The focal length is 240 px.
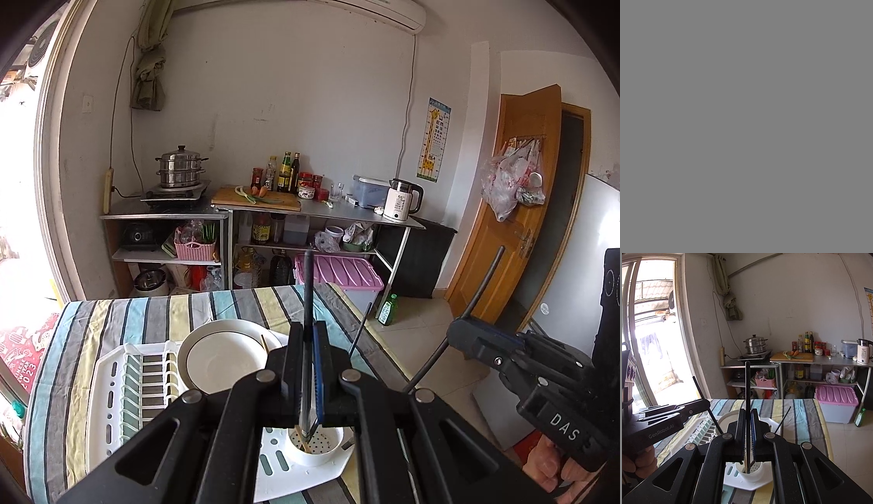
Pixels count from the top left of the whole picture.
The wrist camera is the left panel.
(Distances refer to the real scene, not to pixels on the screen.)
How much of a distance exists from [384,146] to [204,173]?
123.8 centimetres

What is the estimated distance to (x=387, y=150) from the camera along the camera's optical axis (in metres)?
1.492

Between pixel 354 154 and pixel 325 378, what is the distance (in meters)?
1.641

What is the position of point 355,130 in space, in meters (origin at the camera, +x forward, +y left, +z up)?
(1.391, -0.332, 0.913)

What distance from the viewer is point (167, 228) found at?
3.860 ft

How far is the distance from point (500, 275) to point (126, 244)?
232.9cm

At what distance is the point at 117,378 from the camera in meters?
0.270

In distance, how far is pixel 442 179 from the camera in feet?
5.512

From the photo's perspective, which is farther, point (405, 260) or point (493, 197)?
point (405, 260)

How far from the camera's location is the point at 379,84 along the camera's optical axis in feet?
4.050

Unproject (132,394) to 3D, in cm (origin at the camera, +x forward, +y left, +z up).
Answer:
(25.8, 27.1, -19.9)

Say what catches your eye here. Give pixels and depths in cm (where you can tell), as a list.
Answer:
- white utensil cup (315, 445): 23.3 cm
- white dish rack (108, 391)
- table (162, 311): 43.9 cm

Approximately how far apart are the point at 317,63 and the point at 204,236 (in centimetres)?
129.3

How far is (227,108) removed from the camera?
1.183m

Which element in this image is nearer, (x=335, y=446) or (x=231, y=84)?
(x=335, y=446)

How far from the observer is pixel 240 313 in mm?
489

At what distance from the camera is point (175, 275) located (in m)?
1.396

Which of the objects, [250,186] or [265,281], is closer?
[250,186]
